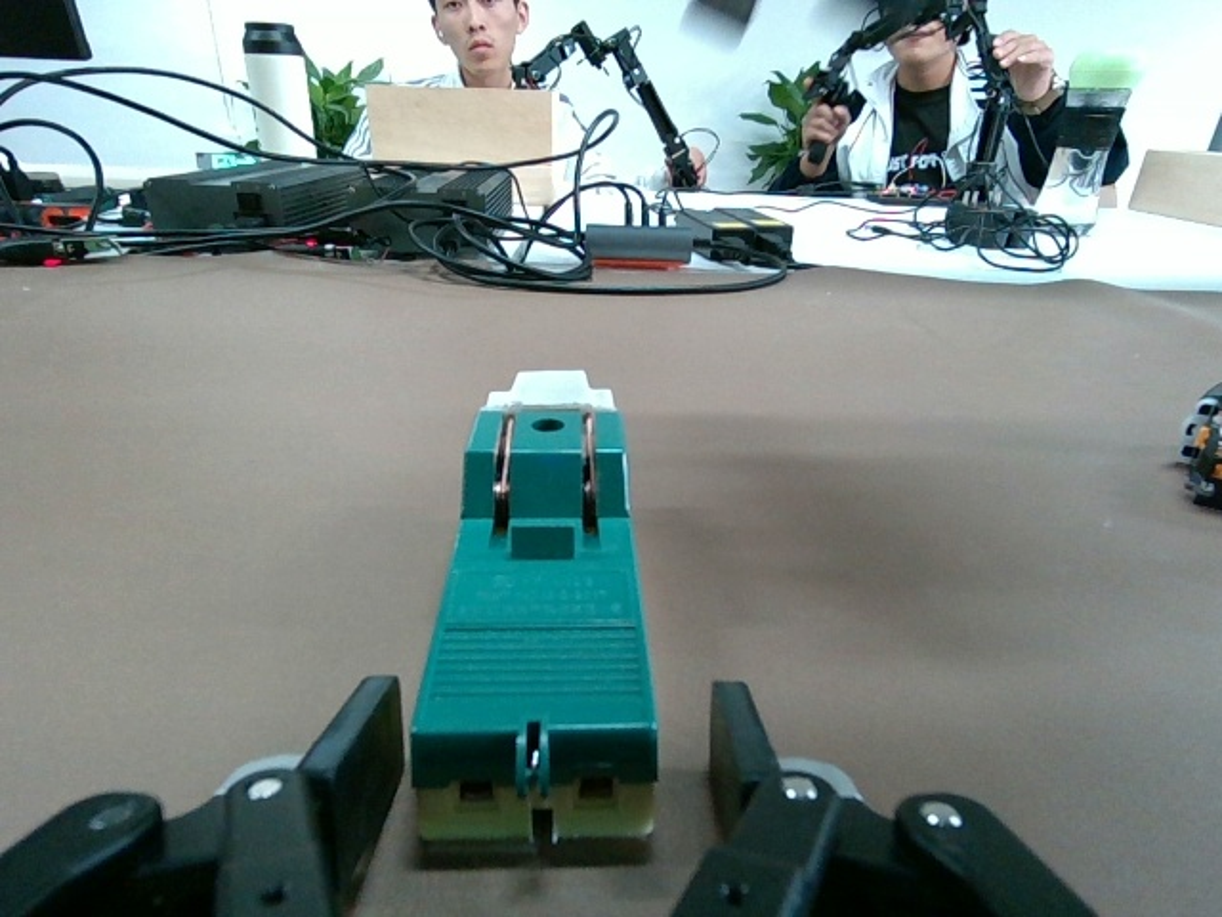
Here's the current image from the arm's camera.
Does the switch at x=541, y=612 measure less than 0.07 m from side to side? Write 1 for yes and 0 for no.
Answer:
1
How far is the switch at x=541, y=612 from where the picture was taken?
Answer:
It's roughly 0.156 m from the lens.
